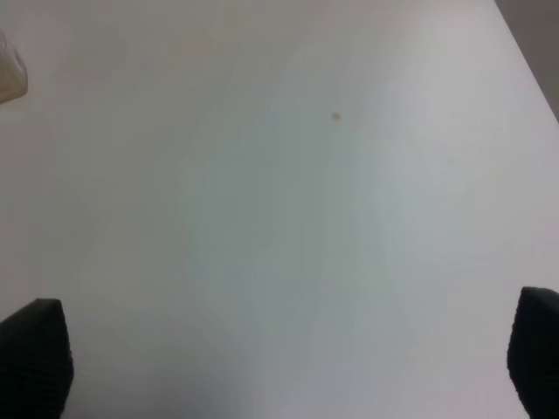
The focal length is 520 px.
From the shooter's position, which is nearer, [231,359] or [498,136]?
[231,359]

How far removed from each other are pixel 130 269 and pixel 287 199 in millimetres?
128

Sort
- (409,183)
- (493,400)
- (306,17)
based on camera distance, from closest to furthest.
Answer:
(493,400) → (409,183) → (306,17)

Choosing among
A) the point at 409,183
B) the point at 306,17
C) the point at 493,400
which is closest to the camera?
the point at 493,400

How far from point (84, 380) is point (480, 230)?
11.52 inches

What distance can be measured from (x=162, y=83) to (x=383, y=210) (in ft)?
0.758

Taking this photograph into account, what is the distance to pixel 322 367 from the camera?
0.337 metres

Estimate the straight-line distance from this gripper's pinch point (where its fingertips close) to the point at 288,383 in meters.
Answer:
0.226

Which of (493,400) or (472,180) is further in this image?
(472,180)

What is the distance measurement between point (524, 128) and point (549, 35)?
132 mm

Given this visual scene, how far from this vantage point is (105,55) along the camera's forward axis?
0.500m

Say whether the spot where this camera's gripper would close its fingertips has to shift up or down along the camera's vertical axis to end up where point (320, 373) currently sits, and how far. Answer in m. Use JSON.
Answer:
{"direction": "down", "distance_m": 0.071}

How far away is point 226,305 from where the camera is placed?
36.2 cm

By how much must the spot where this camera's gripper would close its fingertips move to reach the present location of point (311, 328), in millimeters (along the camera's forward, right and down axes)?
(231, 18, 47)

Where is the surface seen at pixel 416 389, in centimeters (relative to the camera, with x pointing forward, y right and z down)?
(33.0, 8.6, 11.0)

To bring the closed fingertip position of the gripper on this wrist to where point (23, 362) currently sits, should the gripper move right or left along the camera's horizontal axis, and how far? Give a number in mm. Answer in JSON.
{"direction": "left", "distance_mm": 52}

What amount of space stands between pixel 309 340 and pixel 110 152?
22.7 cm

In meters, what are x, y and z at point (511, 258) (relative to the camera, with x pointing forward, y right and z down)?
(0.378, 0.166, 0.033)

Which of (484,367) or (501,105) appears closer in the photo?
(484,367)

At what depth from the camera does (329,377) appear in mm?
334

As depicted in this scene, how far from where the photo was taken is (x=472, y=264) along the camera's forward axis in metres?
0.375

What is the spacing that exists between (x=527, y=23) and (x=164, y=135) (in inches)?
14.41

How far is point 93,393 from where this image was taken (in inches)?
13.15

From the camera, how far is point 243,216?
0.400 m

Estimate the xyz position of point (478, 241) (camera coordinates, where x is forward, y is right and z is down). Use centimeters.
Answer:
(38.5, 14.6, 2.1)

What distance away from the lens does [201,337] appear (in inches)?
13.79

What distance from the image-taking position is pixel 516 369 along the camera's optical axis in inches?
4.85
